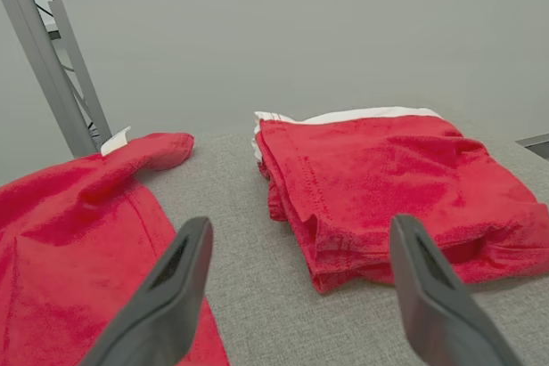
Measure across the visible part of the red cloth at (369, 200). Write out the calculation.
Physical span ~ 14.5 cm
Opposite edges: (269, 207), (529, 190)
Span in the image = sqrt((529 - 269)**2 + (207 - 190)**2) = 261 px
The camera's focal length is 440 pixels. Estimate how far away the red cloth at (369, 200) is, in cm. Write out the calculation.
Depth = focal length * physical span / span in the image = 440 * 14.5 / 261 = 24.4 cm
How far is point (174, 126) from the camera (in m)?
0.705
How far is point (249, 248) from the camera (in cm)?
25.8
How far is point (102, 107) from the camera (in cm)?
66.4
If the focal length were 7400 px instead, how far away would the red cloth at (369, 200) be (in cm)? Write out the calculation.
Depth = focal length * physical span / span in the image = 7400 * 14.5 / 261 = 411.1 cm
